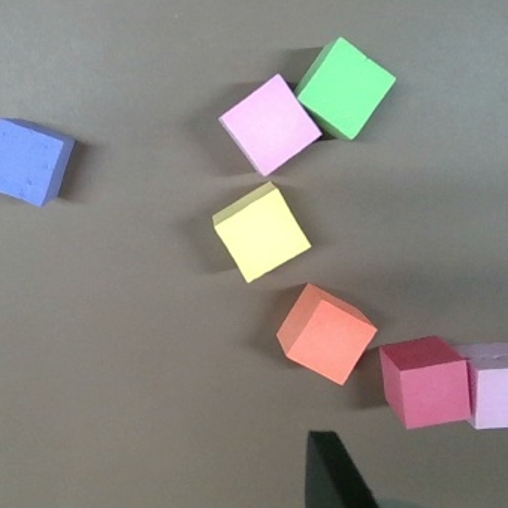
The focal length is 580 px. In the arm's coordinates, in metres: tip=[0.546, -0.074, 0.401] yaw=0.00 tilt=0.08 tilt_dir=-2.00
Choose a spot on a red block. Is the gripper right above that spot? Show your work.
Red block: pixel (326, 333)
Spot straight below the gripper: (177, 238)
Gap right in the image ≈ 0.134 m
Gap up in the image ≈ -0.080 m
Image right, in the arm's axes = (cos(yaw), sin(yaw)) = (cos(0.00), sin(0.00)) = (1.000, 0.000)
Image up, in the arm's axes = (-sin(yaw), cos(yaw)) = (0.000, 1.000)
Move = gap right × image right + gap up × image up = 0.134 × (1.000, 0.000) + (-0.080) × (0.000, 1.000) = (0.134, -0.080) m
Target = tip + move = (0.546, -0.074) + (0.134, -0.080) = (0.680, -0.154) m
Length of the move = √(0.134² + (-0.080)²) = 0.156 m
Lined up (within 0.02 m)? 0.156 ≥ 0.02, so no
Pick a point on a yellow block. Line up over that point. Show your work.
Yellow block: pixel (260, 232)
Spot straight below the gripper: (177, 238)
Gap right in the image ≈ 0.074 m
Gap up in the image ≈ 0.013 m
Image right, in the arm's axes = (cos(yaw), sin(yaw)) = (cos(0.00), sin(0.00)) = (1.000, 0.000)
Image up, in the arm's axes = (-sin(yaw), cos(yaw)) = (0.000, 1.000)
Move = gap right × image right + gap up × image up = 0.074 × (1.000, 0.000) + 0.013 × (0.000, 1.000) = (0.074, 0.013) m
Target = tip + move = (0.546, -0.074) + (0.074, 0.013) = (0.620, -0.061) m
Length of the move = √(0.074² + 0.013²) = 0.075 m
Lined up before the move (within 0.02 m)? 0.075 ≥ 0.02, so no
